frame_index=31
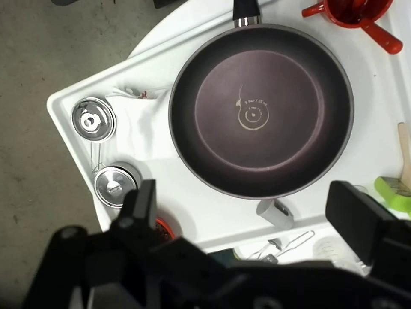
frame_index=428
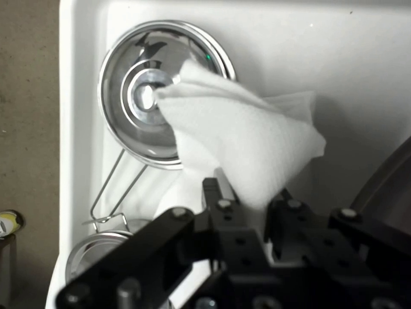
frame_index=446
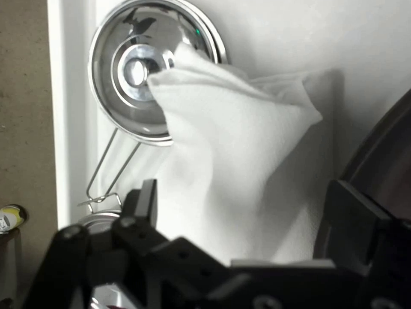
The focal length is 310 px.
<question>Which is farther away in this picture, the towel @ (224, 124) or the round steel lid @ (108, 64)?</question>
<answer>the round steel lid</answer>
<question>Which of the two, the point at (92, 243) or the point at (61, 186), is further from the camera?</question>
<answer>the point at (61, 186)</answer>
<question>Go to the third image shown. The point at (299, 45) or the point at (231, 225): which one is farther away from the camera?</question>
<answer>the point at (299, 45)</answer>
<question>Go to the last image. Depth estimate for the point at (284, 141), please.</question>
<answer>170 mm</answer>
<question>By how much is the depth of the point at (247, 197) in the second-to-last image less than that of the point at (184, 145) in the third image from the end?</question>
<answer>469 mm</answer>
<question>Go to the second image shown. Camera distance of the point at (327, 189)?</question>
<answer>223 mm</answer>
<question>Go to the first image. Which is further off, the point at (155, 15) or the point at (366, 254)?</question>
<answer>the point at (155, 15)</answer>
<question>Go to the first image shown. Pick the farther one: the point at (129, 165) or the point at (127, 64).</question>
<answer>the point at (129, 165)</answer>
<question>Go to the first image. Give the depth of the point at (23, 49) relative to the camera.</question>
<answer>1442 mm</answer>
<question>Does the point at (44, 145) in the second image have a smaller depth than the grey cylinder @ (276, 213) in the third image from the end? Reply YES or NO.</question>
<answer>NO</answer>
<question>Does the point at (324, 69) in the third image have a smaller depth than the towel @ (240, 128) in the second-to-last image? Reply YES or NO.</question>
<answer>NO</answer>
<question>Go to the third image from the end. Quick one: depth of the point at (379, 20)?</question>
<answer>532 mm</answer>
